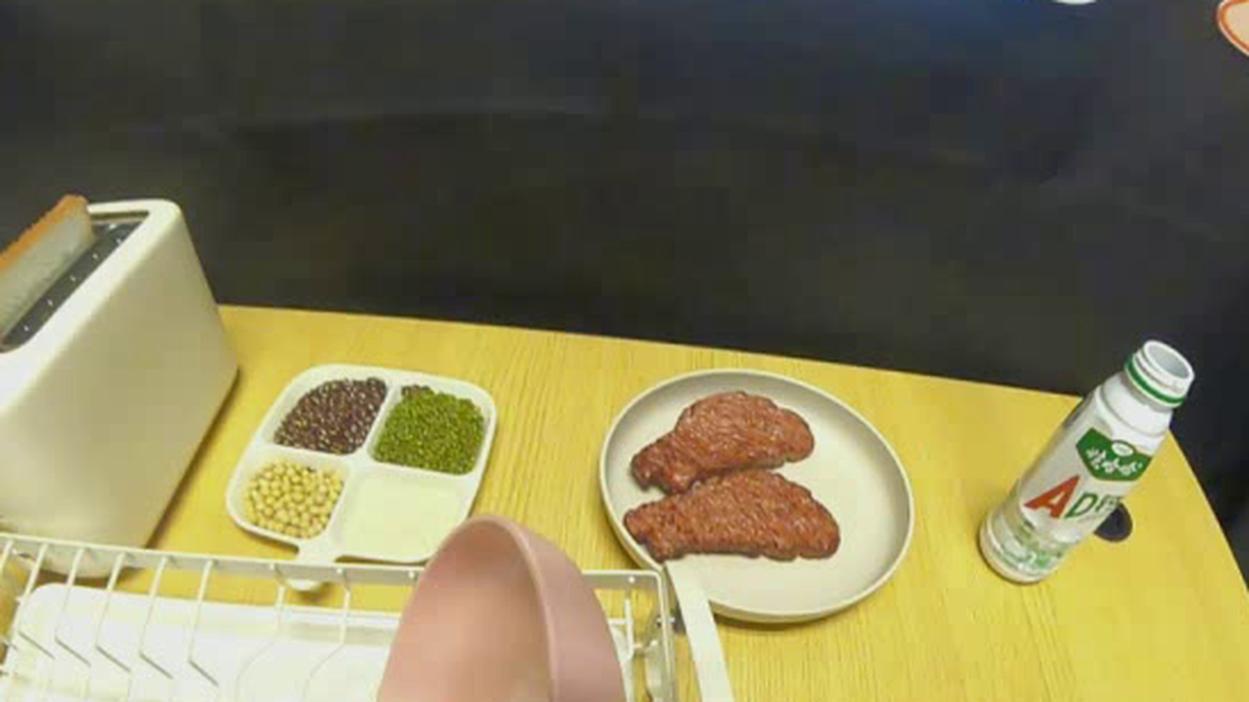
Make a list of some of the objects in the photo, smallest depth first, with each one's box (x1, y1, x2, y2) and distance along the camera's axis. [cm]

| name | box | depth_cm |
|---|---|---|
| white bottle | [980, 340, 1192, 583] | 36.5 |
| white divided tray | [226, 362, 497, 563] | 43.8 |
| brown steak | [624, 470, 841, 561] | 46.1 |
| brown steak | [631, 390, 814, 492] | 51.1 |
| white plate | [599, 369, 914, 622] | 51.2 |

